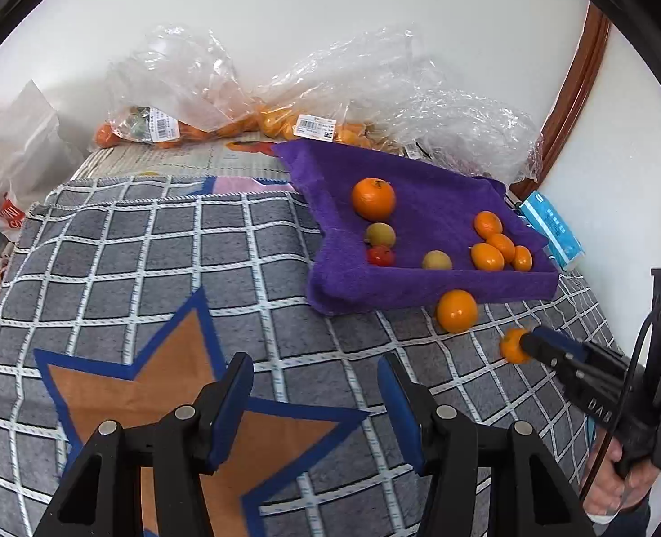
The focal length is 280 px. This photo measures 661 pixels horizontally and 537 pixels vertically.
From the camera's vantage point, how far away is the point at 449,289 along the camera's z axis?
0.199 meters

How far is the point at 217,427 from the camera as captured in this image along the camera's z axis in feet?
0.212

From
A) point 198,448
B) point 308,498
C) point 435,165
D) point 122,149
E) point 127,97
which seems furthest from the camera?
point 435,165

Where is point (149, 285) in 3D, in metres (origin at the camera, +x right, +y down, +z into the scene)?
(-0.119, 0.009, 0.154)

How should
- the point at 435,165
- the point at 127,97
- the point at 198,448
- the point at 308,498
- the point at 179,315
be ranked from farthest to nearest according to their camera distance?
1. the point at 435,165
2. the point at 127,97
3. the point at 179,315
4. the point at 308,498
5. the point at 198,448

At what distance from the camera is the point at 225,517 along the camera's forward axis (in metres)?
0.078

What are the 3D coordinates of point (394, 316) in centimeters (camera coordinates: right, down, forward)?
(4.6, 3.4, 19.4)

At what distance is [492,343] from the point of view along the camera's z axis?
20.8cm

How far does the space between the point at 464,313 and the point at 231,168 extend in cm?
26.6

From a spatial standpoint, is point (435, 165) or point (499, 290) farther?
point (435, 165)

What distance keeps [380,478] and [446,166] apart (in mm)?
442

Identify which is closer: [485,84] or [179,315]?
[179,315]

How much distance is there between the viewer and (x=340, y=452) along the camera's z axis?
0.385ft

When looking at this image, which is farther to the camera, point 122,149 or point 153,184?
point 122,149

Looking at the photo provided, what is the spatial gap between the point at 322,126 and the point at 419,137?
0.149m

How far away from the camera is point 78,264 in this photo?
5.55 inches

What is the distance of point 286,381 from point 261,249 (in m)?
0.100

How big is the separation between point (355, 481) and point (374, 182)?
9.19 inches

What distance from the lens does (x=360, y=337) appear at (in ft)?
0.577

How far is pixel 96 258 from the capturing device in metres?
0.153

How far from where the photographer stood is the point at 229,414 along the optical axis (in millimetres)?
75

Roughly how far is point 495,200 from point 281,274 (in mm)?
380

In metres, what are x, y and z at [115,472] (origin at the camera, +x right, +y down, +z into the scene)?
(-0.053, 0.050, 0.038)
